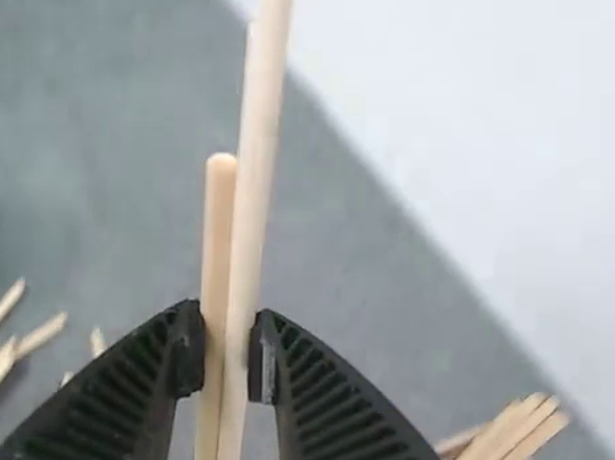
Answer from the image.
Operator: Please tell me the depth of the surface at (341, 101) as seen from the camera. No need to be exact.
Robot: Roughly 20 inches from the viewpoint.
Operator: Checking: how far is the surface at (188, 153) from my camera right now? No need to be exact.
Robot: About 17 inches.
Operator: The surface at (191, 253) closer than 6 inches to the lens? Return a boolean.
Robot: False
